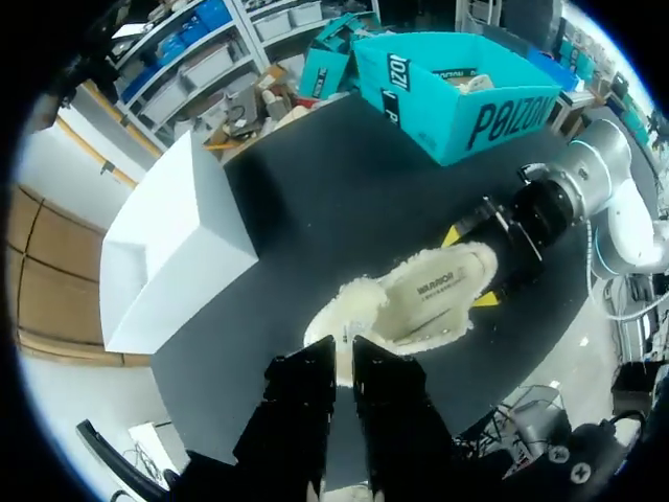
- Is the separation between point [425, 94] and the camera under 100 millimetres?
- No
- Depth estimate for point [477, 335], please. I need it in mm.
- 252 millimetres
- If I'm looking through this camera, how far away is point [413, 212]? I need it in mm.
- 320 millimetres
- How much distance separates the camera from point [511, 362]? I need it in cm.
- 22.7 centimetres
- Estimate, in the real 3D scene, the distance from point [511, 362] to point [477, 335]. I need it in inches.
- 3.3 inches
